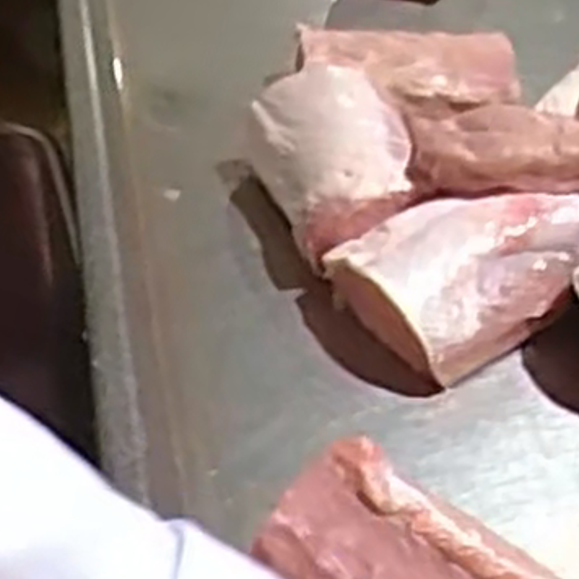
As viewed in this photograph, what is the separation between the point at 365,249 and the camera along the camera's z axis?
0.864m

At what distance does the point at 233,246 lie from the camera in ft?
3.173

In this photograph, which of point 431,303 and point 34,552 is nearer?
point 34,552

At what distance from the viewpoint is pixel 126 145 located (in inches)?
43.40

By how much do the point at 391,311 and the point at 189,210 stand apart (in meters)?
0.232

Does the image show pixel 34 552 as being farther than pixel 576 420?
No

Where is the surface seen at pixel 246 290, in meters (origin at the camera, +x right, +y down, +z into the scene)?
(-0.031, 0.001, 0.936)

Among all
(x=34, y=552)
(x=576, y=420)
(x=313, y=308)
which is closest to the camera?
(x=34, y=552)

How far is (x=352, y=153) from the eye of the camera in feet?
2.970

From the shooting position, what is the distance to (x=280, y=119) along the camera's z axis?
967 mm

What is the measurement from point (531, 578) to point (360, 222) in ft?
1.051

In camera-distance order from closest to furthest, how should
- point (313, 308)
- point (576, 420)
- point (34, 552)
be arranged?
point (34, 552)
point (576, 420)
point (313, 308)

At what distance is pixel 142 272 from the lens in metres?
0.959

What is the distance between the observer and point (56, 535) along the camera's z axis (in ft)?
1.095

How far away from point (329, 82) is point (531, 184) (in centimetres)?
17.7

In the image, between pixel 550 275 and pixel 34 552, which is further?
pixel 550 275

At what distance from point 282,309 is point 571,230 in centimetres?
21.1

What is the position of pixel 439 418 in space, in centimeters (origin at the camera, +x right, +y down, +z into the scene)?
(9.7, 8.3, 82.1)

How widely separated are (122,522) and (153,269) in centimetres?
62.9

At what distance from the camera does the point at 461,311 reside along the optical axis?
0.832 metres

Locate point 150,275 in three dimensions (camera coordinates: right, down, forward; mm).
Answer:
(-102, -10, 964)

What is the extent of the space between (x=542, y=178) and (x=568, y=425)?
6.96 inches

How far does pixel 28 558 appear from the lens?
327 millimetres
